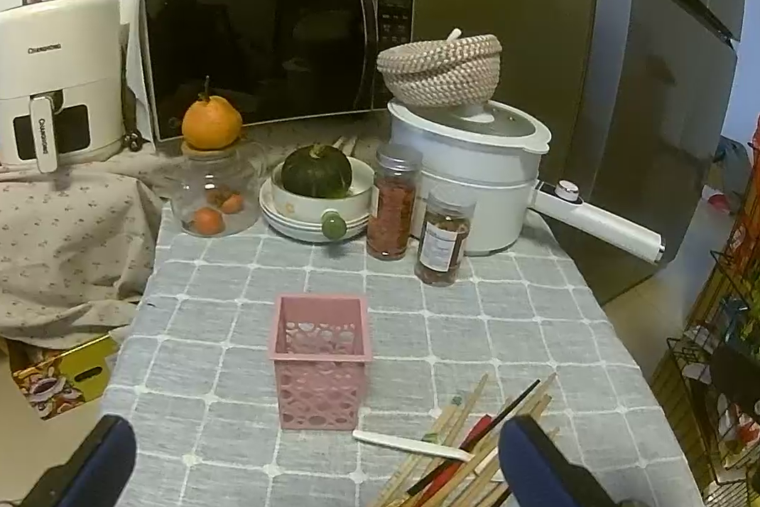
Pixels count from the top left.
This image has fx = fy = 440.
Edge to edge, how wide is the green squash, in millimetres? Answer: Roughly 100 mm
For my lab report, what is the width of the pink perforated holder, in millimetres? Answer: Roughly 70 mm
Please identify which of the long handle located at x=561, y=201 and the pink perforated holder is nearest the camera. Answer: The pink perforated holder
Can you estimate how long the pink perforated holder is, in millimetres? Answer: Roughly 118 mm
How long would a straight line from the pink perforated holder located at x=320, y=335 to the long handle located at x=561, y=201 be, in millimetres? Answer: Roughly 386 mm
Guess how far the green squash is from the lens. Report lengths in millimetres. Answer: Roughly 574 mm
